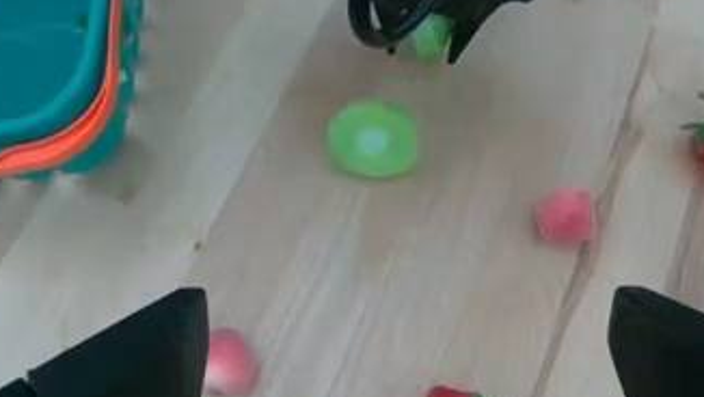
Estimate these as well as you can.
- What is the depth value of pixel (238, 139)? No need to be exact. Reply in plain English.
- I'd say 40 cm.
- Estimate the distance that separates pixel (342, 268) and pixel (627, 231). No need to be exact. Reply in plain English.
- approx 16 cm
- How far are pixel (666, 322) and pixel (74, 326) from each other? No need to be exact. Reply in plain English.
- Just about 33 cm.
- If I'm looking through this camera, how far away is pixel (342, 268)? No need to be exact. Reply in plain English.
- It's 37 cm away.
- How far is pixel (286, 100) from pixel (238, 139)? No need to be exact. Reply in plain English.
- It comes to 4 cm.
